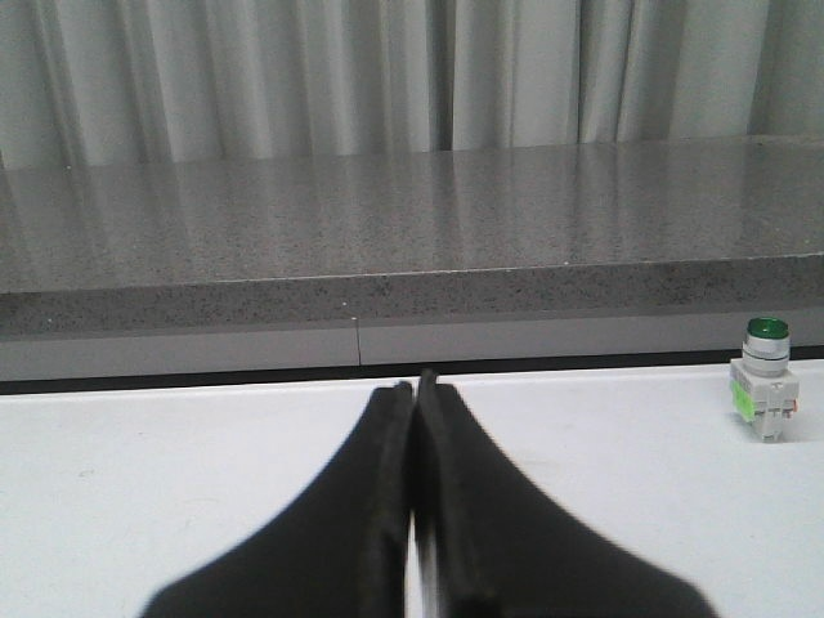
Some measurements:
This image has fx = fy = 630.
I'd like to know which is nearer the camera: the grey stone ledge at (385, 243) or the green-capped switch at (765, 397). the green-capped switch
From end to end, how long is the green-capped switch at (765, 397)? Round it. 9 centimeters
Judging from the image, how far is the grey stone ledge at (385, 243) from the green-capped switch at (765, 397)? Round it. 33 centimeters
